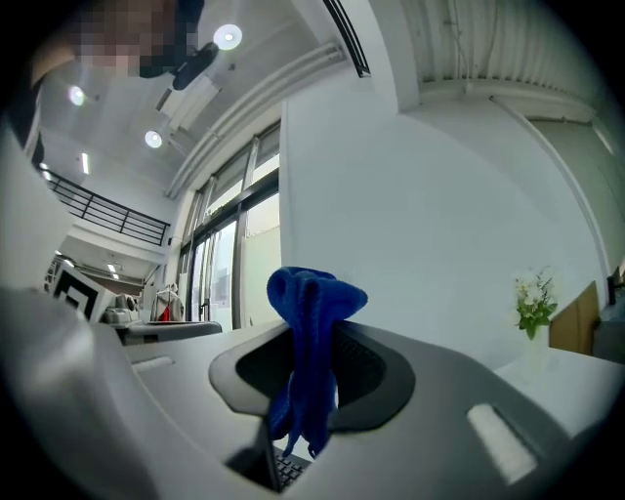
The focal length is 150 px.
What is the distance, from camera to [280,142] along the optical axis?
148.5 cm

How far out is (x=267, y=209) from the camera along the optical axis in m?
1.797

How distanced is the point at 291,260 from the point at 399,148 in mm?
1011

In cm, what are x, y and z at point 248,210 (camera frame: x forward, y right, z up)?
(202.0, -97.4, 52.6)

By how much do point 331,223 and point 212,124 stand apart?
3980 mm

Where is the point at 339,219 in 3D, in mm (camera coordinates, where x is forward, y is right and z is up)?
(848, 143, 159)

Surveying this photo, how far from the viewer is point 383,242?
69.2 centimetres

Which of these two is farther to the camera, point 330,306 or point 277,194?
point 277,194

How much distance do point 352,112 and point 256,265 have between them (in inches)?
72.88

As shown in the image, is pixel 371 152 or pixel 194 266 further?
pixel 194 266

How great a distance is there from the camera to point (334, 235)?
0.834 m

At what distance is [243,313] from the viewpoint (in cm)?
148.7

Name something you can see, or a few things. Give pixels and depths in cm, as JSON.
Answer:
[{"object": "cloth", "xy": [313, 326], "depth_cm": 8.8}]

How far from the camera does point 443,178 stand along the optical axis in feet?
1.978

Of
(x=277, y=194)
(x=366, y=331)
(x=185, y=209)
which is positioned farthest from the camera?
(x=185, y=209)

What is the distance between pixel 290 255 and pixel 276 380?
2.886ft

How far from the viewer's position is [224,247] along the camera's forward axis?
6.687 ft

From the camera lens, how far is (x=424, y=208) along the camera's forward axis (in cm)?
62.9
